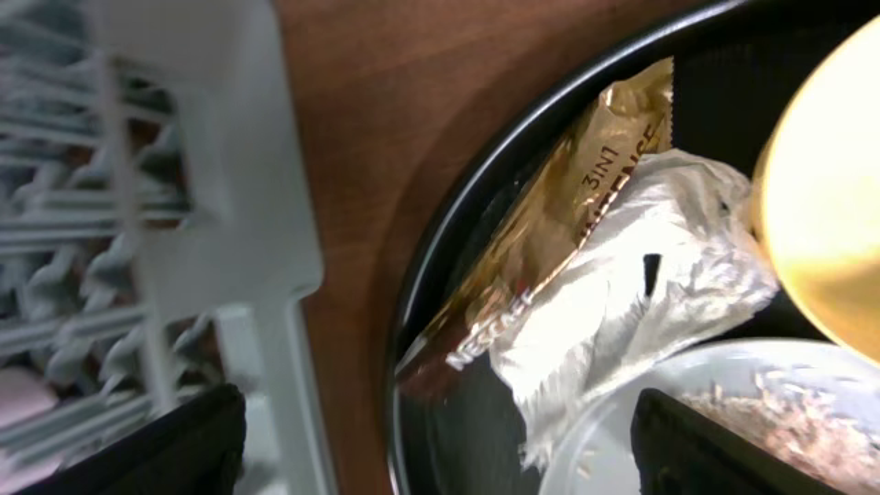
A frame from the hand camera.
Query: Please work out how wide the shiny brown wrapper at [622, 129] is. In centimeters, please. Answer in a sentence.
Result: The estimated width of the shiny brown wrapper at [622, 129] is 3.2 cm.
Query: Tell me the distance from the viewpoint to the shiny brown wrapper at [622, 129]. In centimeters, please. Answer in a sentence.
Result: From the viewpoint of this photo, the shiny brown wrapper at [622, 129] is 17.1 cm away.
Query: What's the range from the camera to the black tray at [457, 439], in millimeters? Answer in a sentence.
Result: The black tray at [457, 439] appears at a camera distance of 228 mm.
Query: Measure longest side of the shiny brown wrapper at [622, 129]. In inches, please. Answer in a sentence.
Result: The estimate for the length of the shiny brown wrapper at [622, 129] is 6.9 in.
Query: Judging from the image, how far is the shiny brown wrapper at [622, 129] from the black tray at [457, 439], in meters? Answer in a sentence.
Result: A straight line from the shiny brown wrapper at [622, 129] to the black tray at [457, 439] would be 0.166 m long.
